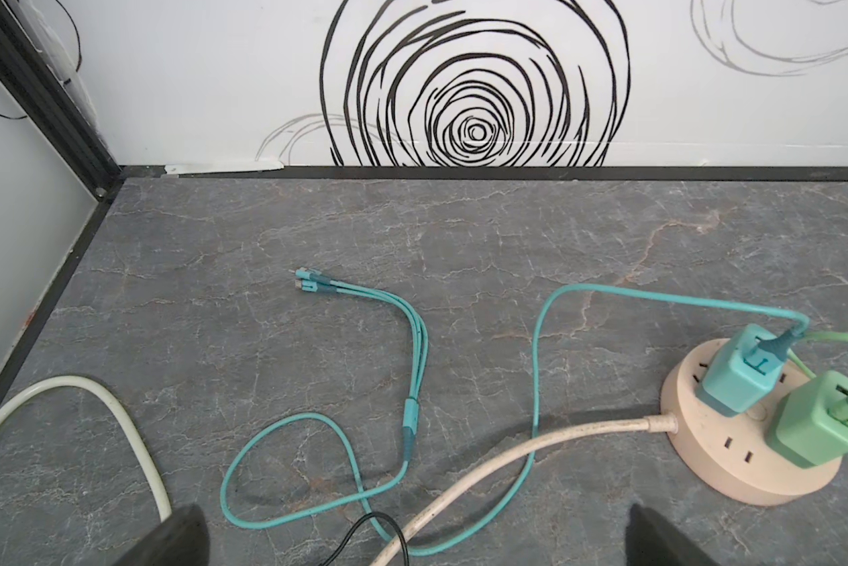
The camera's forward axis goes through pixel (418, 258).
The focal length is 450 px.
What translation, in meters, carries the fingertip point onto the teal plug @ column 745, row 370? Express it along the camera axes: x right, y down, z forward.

[0.197, 0.005, 0.173]

